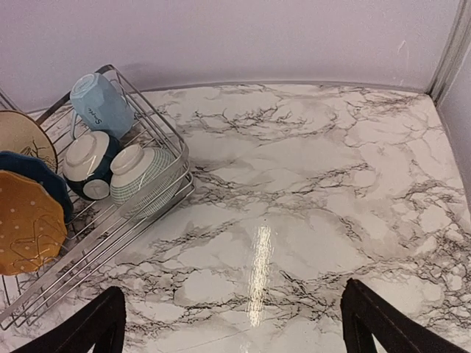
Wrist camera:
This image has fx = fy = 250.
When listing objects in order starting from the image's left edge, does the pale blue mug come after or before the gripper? before
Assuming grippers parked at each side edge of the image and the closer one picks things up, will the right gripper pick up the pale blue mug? no
